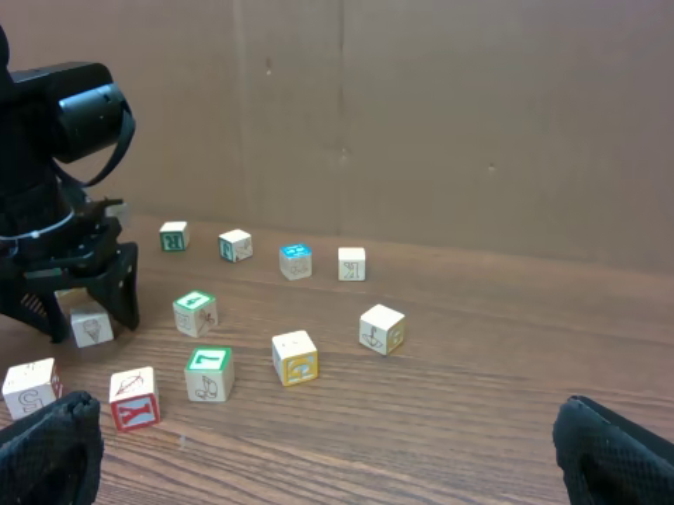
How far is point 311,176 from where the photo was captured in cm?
62.8

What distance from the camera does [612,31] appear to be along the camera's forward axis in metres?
0.47

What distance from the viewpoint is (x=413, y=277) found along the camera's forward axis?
53.8 cm

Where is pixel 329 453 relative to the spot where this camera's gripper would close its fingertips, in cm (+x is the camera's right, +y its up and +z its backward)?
(-0.5, -10.2, -21.4)

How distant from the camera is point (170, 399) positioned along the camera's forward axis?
0.36 metres

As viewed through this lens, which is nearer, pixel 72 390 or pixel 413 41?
pixel 72 390

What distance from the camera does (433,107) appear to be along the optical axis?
1.790 feet

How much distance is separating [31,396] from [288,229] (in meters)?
0.40

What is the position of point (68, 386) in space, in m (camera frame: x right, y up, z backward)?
(-0.218, -0.109, -0.368)

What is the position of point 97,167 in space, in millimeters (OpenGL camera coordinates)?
(-385, 137, -729)

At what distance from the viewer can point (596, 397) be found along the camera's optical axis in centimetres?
35.5

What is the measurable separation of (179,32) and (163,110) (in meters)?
0.11

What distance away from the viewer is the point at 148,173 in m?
0.71

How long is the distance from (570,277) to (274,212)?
1.316 feet

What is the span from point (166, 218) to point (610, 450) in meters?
0.71

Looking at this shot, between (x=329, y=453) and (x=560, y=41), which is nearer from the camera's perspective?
(x=329, y=453)

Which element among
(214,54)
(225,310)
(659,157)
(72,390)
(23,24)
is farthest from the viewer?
(23,24)

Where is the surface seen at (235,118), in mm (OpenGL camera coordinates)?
(-140, 184, -624)

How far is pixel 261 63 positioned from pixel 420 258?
12.69 inches

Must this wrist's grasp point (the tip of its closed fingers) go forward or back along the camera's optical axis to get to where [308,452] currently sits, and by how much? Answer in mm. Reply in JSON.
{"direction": "forward", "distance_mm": 215}

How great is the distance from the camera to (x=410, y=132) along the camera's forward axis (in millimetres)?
566

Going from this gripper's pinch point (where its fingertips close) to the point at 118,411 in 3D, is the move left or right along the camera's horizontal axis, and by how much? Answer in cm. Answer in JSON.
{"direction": "left", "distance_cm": 15.3}

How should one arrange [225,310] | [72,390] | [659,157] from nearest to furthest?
[72,390] < [225,310] < [659,157]

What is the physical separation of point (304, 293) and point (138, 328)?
17.1 cm

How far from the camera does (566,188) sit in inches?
21.37

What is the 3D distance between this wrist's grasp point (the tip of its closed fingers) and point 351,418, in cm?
25.9

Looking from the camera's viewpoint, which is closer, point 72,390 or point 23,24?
point 72,390
